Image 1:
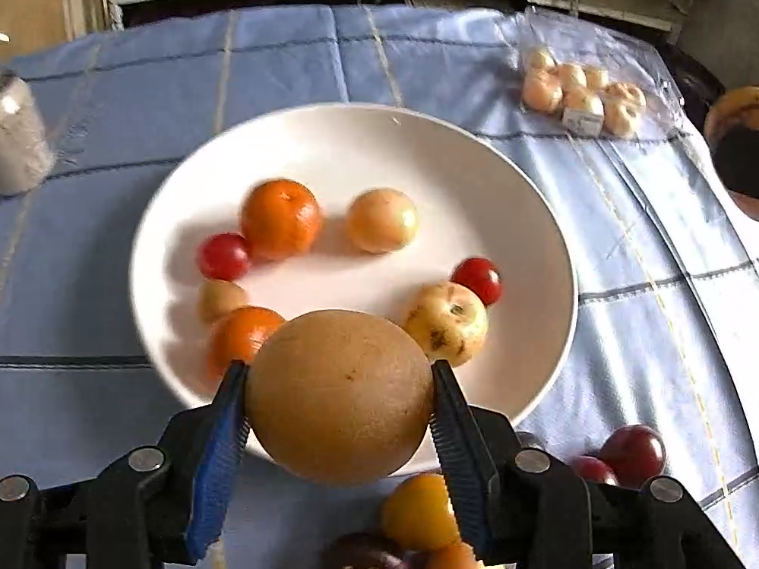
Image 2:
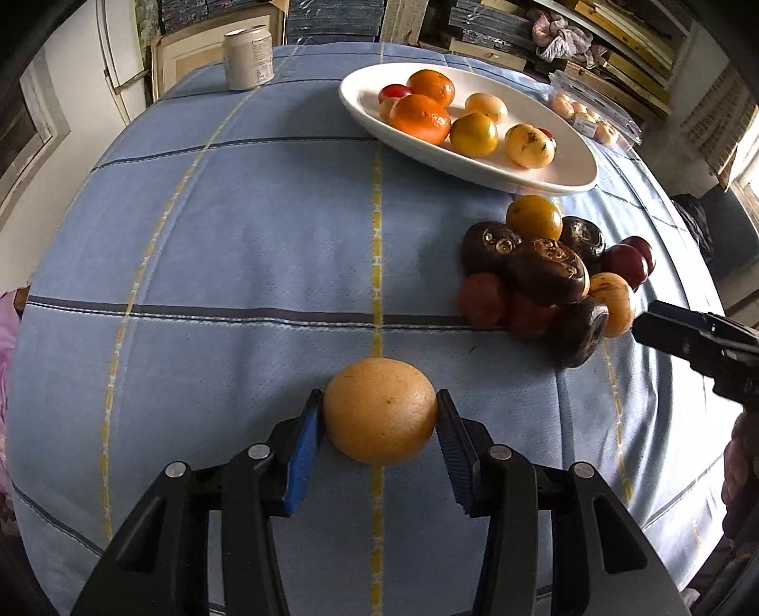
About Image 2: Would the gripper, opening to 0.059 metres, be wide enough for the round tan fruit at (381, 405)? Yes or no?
yes

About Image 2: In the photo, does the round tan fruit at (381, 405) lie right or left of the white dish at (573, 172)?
left

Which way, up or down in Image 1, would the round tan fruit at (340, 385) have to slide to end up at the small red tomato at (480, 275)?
up

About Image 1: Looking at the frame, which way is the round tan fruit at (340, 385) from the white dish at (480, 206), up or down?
down

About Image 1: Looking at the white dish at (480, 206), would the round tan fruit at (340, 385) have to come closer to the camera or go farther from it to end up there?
farther

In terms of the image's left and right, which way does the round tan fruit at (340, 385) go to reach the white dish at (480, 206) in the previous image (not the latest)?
right

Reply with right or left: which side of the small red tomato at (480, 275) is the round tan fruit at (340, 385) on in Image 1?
left

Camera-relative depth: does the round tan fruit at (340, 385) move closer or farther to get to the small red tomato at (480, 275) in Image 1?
farther

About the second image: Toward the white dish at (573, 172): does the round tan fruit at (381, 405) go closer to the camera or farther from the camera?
farther

